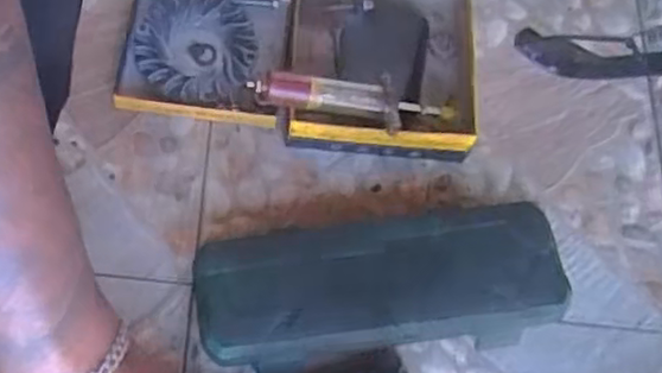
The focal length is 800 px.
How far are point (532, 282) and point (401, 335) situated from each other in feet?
0.349

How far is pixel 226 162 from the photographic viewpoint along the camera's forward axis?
28.06 inches

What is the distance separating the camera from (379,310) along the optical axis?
2.071ft

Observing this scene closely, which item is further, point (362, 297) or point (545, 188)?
point (545, 188)

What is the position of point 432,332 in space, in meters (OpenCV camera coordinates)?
(0.073, 0.110, 0.644)

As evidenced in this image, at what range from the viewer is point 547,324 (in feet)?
2.286

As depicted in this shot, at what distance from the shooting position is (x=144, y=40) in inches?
28.55

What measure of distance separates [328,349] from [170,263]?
15.5 centimetres

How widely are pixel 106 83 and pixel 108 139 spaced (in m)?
0.058

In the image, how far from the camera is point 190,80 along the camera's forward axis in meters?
0.719

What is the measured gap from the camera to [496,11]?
800 mm

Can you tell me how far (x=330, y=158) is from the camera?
72.6cm

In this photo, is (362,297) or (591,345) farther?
(591,345)

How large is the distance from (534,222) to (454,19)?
0.678ft

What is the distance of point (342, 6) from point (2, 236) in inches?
22.59

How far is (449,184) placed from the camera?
730 millimetres

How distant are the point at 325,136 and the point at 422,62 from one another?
5.25 inches

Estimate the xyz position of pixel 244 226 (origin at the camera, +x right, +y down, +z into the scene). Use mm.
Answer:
(-77, 34, 695)

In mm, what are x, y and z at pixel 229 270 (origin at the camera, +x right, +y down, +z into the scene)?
(-81, 65, 626)

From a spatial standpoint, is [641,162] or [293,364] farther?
[641,162]

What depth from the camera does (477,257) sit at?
0.650 metres
